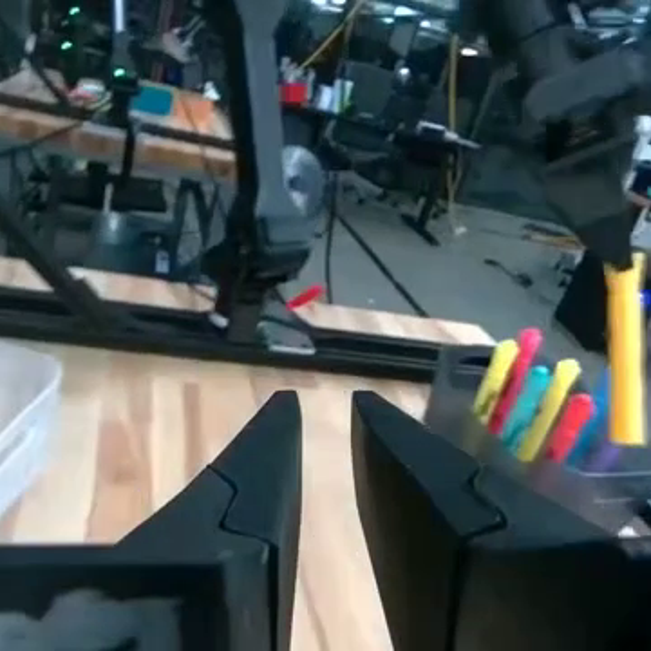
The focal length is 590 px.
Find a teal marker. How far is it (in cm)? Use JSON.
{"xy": [536, 382], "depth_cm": 48.6}
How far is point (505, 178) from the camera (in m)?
5.234
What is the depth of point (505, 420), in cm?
51.9
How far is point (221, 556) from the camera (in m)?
0.035
